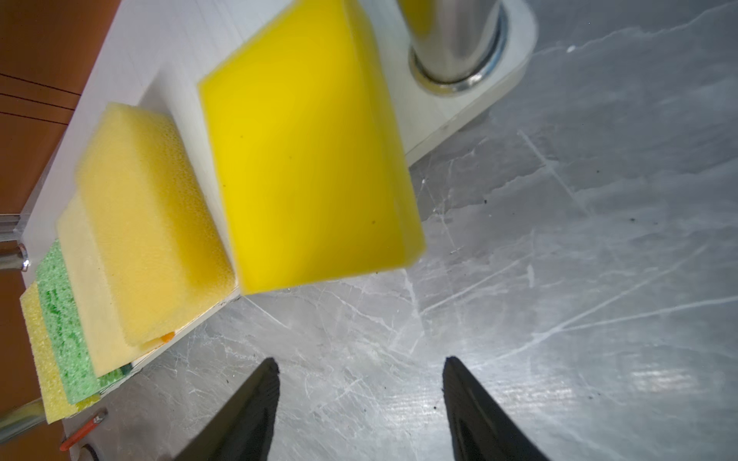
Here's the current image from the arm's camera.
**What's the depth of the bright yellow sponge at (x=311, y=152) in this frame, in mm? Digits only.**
90

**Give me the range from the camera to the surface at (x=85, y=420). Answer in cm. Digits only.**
42.5

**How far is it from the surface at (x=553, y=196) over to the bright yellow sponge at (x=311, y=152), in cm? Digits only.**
12.2

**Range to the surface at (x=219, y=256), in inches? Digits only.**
5.5

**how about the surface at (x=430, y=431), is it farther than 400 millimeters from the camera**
Nope.

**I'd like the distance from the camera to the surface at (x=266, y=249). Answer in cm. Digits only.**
10.3

